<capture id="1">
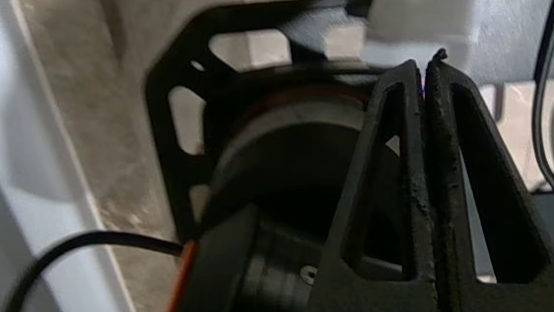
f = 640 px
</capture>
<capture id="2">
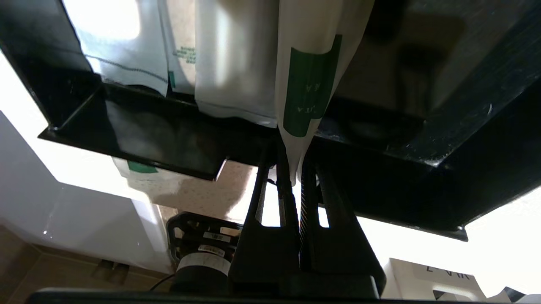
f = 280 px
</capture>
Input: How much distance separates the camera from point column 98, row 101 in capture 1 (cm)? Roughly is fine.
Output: 58 centimetres or so.
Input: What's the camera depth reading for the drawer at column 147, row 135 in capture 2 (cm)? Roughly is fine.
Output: Maybe 13 centimetres.
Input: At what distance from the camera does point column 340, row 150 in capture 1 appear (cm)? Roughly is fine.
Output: 22 centimetres.
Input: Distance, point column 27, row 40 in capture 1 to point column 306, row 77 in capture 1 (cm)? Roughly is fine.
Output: Roughly 35 centimetres in a straight line.
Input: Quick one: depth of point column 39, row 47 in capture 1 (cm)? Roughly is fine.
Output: I'd say 55 centimetres.
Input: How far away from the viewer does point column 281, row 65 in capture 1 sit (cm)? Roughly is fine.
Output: Looks like 28 centimetres.
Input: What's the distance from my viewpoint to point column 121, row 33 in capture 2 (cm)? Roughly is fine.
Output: Point column 121, row 33 in capture 2 sits about 12 centimetres away.
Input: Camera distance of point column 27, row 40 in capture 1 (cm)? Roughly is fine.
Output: It's 54 centimetres away.
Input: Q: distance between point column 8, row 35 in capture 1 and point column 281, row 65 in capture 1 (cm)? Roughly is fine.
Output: Approximately 33 centimetres.
